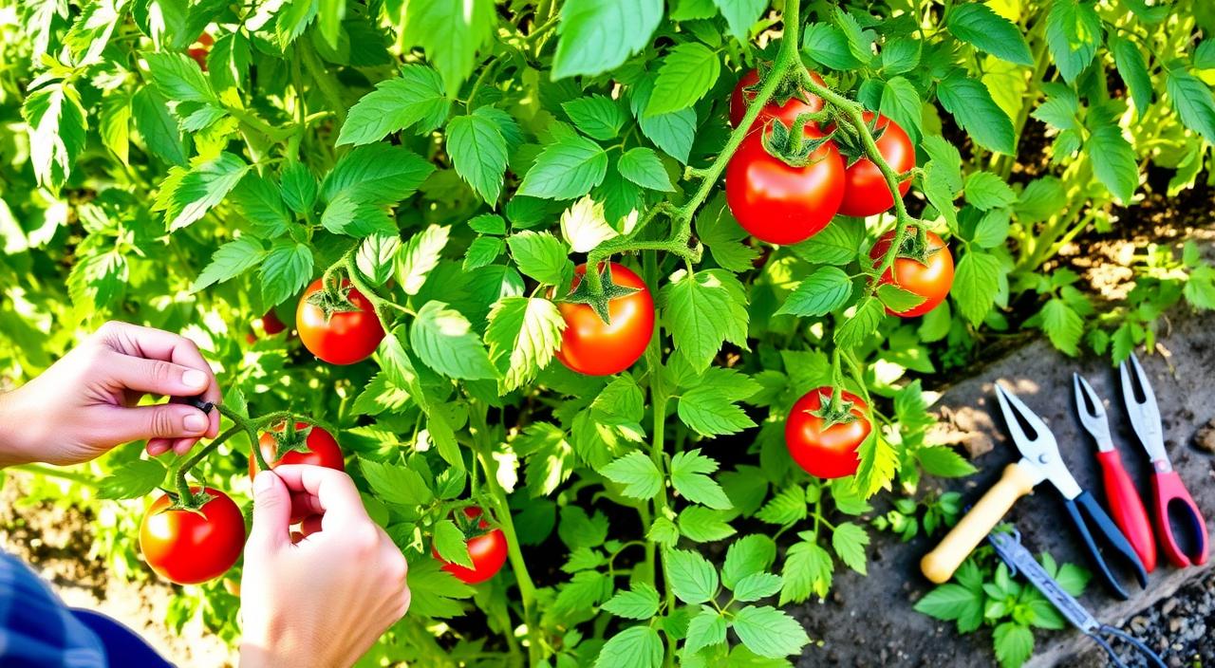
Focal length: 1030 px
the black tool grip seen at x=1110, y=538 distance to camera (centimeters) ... 85.9
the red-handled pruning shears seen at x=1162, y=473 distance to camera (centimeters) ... 87.3
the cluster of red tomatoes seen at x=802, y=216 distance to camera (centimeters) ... 56.3
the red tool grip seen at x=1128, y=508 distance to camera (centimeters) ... 86.2
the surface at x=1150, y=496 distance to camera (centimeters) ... 88.3
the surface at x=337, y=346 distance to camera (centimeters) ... 61.8
